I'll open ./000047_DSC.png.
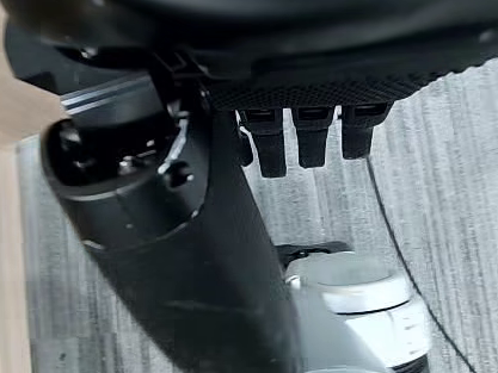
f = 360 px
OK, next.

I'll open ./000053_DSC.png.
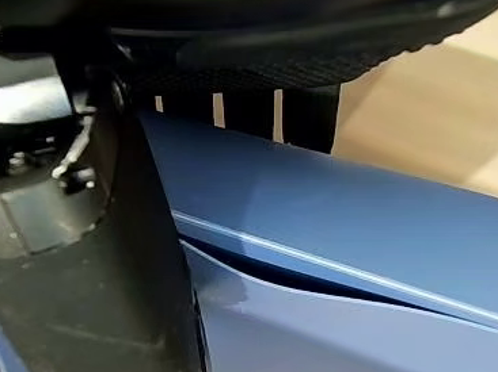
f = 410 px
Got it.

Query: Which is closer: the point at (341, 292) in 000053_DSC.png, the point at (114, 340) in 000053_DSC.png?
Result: point at (114, 340) in 000053_DSC.png
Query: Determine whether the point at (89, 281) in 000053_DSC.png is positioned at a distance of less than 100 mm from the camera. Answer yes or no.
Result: Yes
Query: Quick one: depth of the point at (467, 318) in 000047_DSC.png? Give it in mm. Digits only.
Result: 491
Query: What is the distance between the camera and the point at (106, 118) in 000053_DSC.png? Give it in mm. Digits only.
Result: 60
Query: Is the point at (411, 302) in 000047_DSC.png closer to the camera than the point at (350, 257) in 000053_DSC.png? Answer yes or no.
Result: No
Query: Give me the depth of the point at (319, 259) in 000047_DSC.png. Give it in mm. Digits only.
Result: 332
